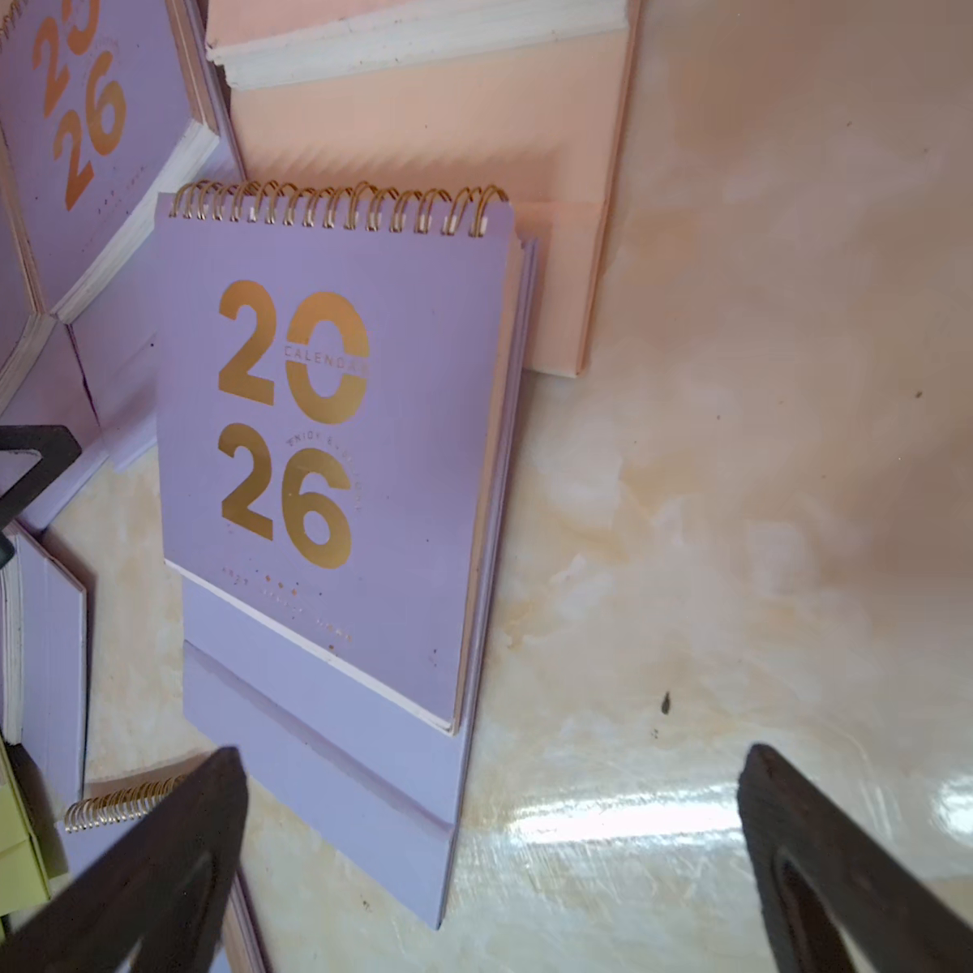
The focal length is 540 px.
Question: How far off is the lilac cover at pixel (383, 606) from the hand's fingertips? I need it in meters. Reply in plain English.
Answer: Measured from the fingertips, the lilac cover at pixel (383, 606) is 0.084 meters away.

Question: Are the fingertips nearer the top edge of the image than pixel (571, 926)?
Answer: Yes.

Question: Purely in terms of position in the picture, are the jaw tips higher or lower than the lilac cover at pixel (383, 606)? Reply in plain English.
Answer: In the picture, the jaw tips appear lower than the lilac cover at pixel (383, 606).

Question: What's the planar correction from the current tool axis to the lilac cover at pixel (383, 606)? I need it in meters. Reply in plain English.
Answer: Aligning the claw with the lilac cover at pixel (383, 606) in the end effector's frame takes 0.034 meters to the left and 0.025 meters down.

